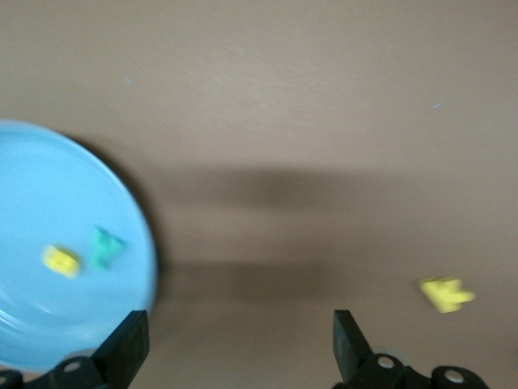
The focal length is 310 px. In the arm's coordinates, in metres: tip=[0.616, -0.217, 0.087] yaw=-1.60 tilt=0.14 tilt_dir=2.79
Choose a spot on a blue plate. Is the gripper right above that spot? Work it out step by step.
Blue plate: at (49, 186)
Spot straight below the gripper: (254, 247)
Error right in the image ≈ -0.161 m
Error up in the image ≈ 0.054 m
Image right, in the arm's axes = (cos(yaw), sin(yaw)) = (cos(-1.60), sin(-1.60)) = (-0.029, -1.000)
Image up, in the arm's axes = (-sin(yaw), cos(yaw)) = (1.000, -0.029)
Move = error right × image right + error up × image up = -0.161 × (-0.029, -1.000) + 0.054 × (1.000, -0.029) = (0.059, 0.159) m
Goal = tip + move = (0.616, -0.217) + (0.059, 0.159) = (0.675, -0.058) m
Length of the move = √(0.059² + 0.159²) = 0.170 m
Lined up (within 0.02 m)? 0.170 ≥ 0.02, so no
